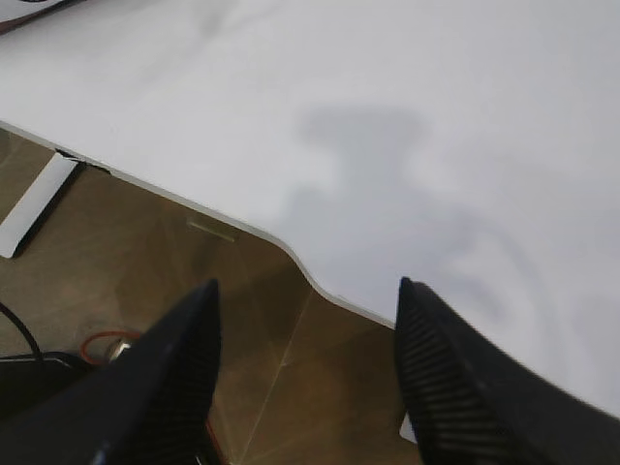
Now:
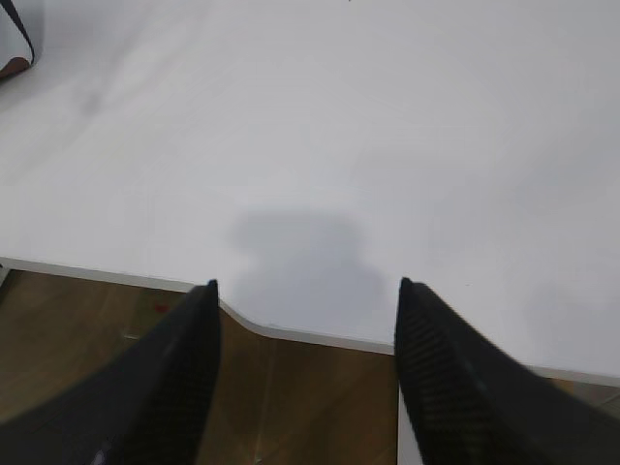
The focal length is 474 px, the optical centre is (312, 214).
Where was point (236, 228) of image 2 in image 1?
[325, 191]
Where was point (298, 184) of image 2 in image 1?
[395, 159]
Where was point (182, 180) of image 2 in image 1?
[283, 129]
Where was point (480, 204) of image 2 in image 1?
[580, 225]
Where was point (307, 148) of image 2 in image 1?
[413, 121]
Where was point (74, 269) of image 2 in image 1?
[171, 195]
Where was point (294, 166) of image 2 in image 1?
[396, 137]
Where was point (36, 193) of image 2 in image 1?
[148, 111]
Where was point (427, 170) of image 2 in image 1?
[534, 173]
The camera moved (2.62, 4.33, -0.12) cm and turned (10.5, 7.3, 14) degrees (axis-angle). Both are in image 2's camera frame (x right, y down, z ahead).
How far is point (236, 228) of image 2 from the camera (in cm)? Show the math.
Match in image 1: (325, 191)
Lens distortion: small
With the camera's turn undone = (325, 191) rotated by (-10.5, -7.3, -14) degrees = (269, 283)
Shift in y = 283 - 228 = 55 px
Pixels from centre = 283 - 214 = 69 px
Depth = (focal length × move down - pixels from centre × move ahead) / shift = (474 × 4.33 - 69 × (-0.12)) / 55 = (2052.42 - (-8.28)) / 55 = 2060.7 / 55 = 37.5 cm
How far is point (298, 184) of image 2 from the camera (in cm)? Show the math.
Match in image 1: (395, 159)
Lens distortion: small
With the camera's turn undone = (395, 159) rotated by (-10.5, -7.3, -14) degrees = (329, 235)
Shift in y = 235 - 184 = 51 px
Pixels from centre = 235 - 214 = 21 px
Depth = (focal length × move down - pixels from centre × move ahead) / shift = (474 × 4.33 - 21 × (-0.12)) / 51 = (2052.42 - (-2.52)) / 51 = 2054.94 / 51 = 40.3 cm
